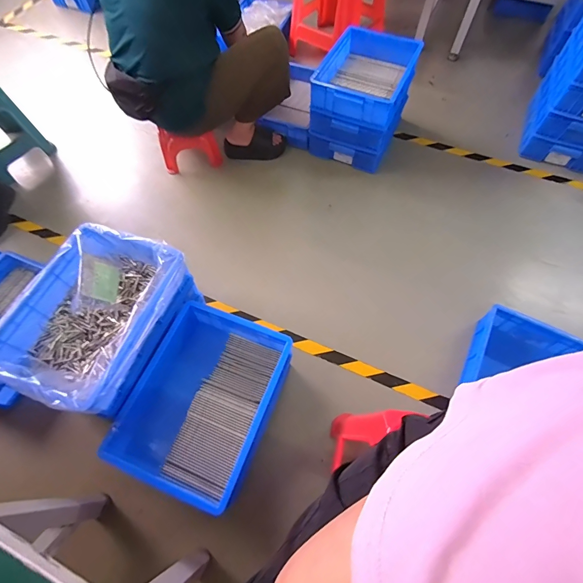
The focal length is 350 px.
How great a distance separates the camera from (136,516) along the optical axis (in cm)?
85.9

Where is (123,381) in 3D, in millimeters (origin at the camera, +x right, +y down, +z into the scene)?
(-381, 206, 786)

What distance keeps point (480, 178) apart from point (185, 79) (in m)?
1.073

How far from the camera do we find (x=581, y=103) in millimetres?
1166

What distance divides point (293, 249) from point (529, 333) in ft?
2.552

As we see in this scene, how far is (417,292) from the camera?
47.21 inches

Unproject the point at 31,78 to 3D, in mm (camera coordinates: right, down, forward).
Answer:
(-1130, -925, 1505)

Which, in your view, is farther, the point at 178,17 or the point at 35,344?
the point at 178,17

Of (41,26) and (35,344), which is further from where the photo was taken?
(41,26)

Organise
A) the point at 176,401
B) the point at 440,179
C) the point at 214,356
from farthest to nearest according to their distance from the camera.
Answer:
the point at 440,179 > the point at 214,356 > the point at 176,401

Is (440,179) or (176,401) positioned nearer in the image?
(176,401)

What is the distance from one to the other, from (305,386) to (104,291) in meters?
0.587

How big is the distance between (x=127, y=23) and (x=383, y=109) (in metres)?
0.778

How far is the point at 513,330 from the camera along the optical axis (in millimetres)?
1016

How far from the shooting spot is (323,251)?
126.2cm

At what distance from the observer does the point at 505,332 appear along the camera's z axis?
1028mm

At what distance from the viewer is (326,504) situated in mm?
423

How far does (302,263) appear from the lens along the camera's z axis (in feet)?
4.154

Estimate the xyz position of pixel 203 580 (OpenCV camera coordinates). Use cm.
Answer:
(-20.0, 65.3, 78.1)

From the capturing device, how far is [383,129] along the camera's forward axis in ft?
3.886

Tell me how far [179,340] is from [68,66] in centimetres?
146.1

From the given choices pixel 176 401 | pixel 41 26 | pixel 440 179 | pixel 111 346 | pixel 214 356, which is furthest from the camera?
pixel 41 26

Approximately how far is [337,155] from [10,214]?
122.0cm
